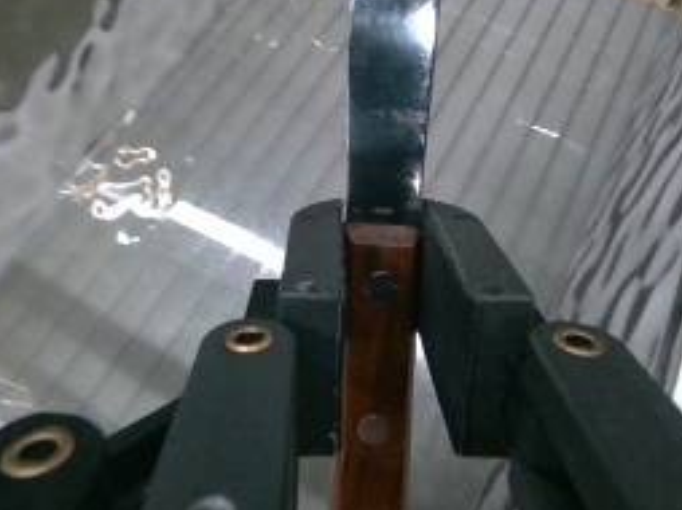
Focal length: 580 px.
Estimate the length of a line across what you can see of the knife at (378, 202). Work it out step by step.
Real size: about 1.2 cm
Edge pixels: (347, 202), (419, 204)
Size in the image = sqrt((419 - 347)^2 + (204 - 202)^2) = 72 px
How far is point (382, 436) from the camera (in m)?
0.091
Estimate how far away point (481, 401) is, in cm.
7.4
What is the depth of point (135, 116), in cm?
19.5
